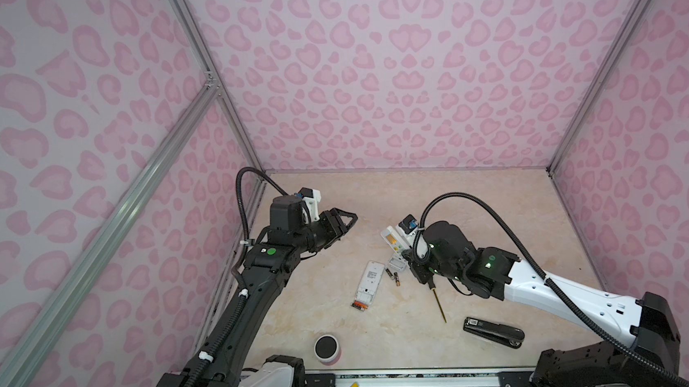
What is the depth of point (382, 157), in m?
1.222
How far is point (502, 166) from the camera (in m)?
1.271
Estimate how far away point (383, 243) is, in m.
0.783
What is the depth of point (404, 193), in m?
1.168
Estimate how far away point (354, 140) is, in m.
1.154
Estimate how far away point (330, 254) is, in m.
0.983
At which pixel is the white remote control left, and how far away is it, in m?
(372, 275), 0.927 m
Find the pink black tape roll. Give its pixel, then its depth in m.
(327, 349), 0.766 m
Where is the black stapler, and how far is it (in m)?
(512, 337), 0.794 m
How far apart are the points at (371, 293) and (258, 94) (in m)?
0.730
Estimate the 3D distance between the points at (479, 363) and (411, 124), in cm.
77.4
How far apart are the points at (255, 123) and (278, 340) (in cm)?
71.7
